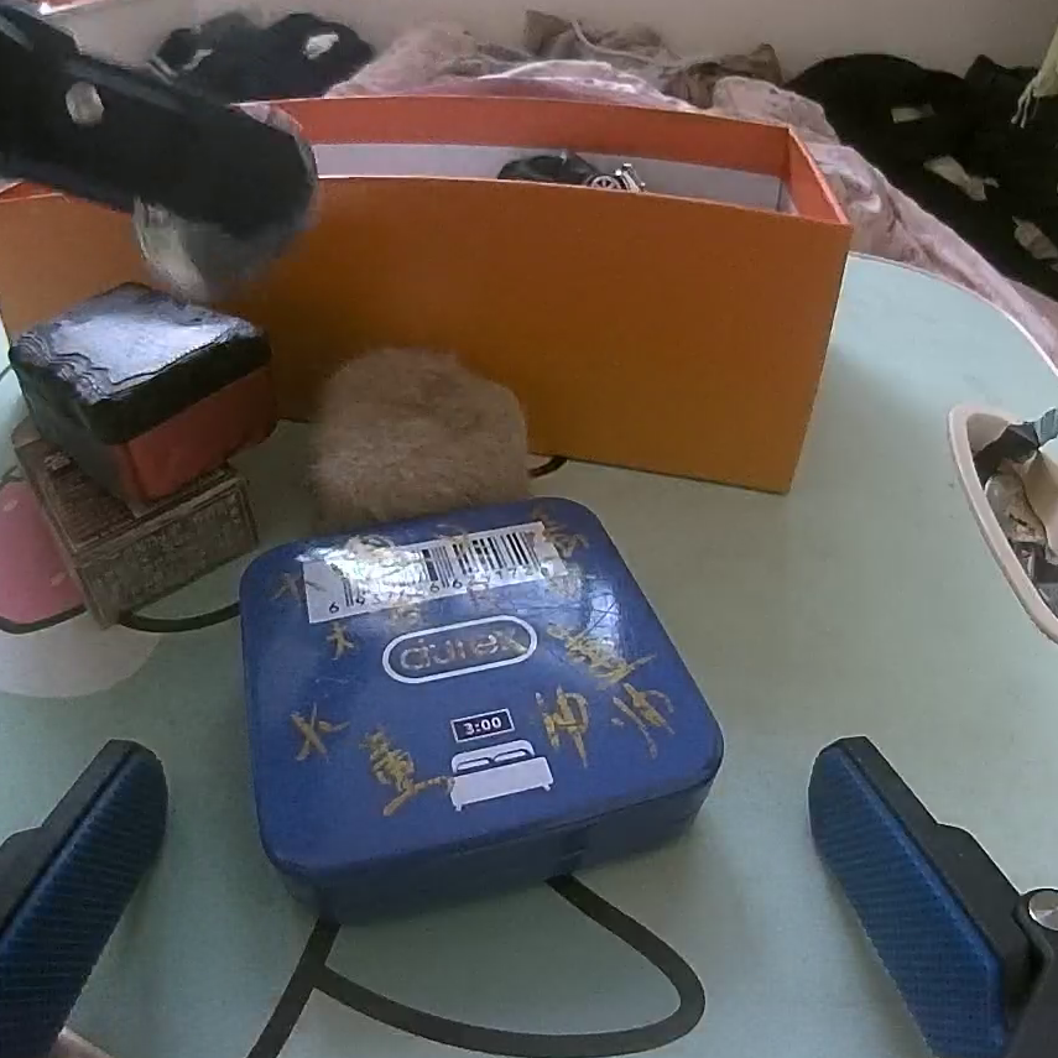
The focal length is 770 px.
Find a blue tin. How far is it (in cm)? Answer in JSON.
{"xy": [470, 702], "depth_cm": 10.3}
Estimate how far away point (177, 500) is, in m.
0.141
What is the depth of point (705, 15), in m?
1.079
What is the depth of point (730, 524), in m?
0.164
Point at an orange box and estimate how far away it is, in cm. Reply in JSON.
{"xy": [656, 333], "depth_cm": 15.3}
